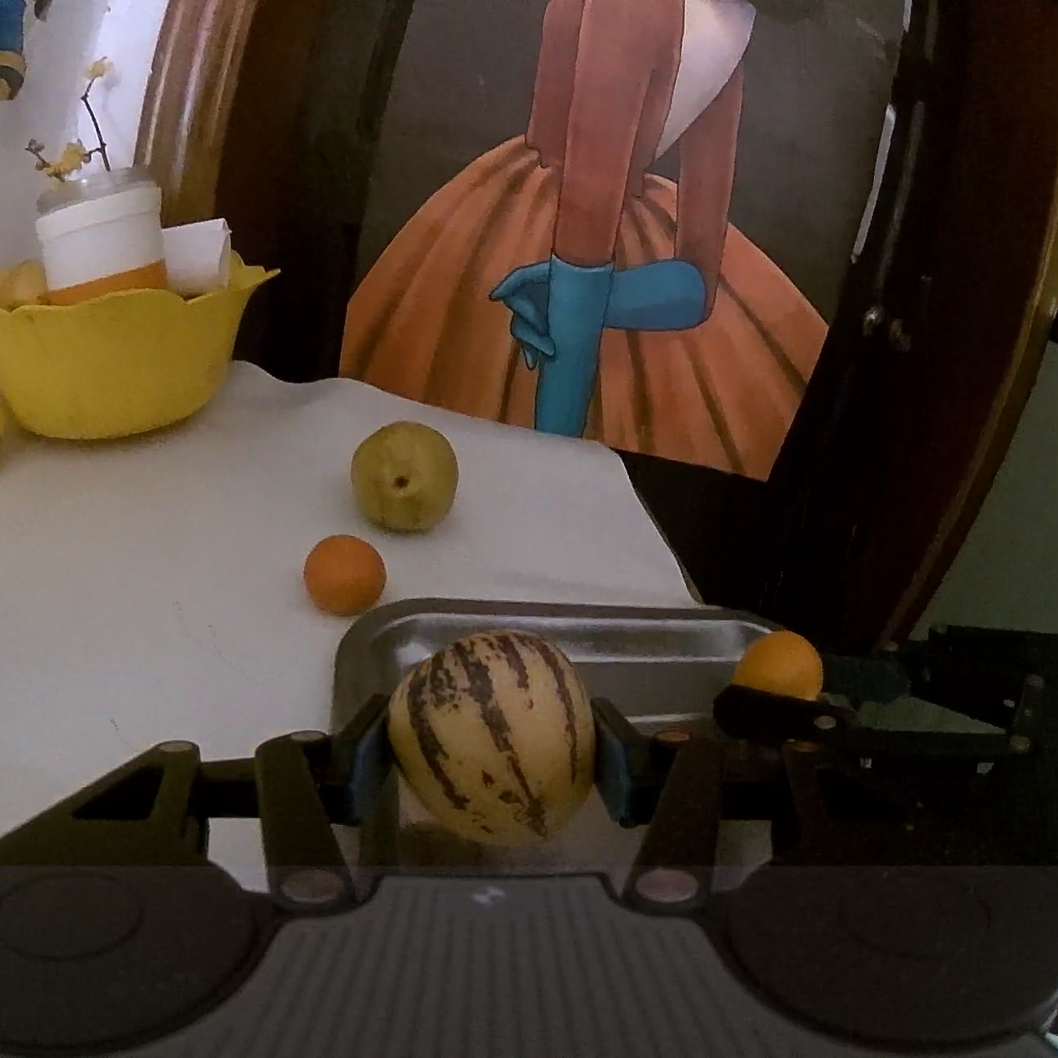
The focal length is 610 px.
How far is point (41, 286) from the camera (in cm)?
26.9
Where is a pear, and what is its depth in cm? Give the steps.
Position in the image: (404, 468)
Edges: (404, 421), (404, 531)
Span in pixels = 531 − 421 = 110 px
Actual span ≈ 5.4 cm
Distance from the camera = focal length × actual span / span in pixels = 610 × 5.4 / 110 = 29.9 cm
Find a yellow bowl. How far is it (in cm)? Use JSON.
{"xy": [128, 361], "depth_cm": 27.3}
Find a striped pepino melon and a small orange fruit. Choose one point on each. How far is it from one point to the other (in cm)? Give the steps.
Striped pepino melon: at (491, 725), depth ≈ 11.6 cm
Small orange fruit: at (342, 570), depth ≈ 23.1 cm
Offset in the image plane ≈ 6.5 cm
Depth offset = 23.1 − 11.6 = 11.5 cm
Distance = √(offset in the image plane² + depth offset²) = √(6.5² + 11.5²) = 13.2 cm
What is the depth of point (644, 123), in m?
0.528
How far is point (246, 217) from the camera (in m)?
0.456
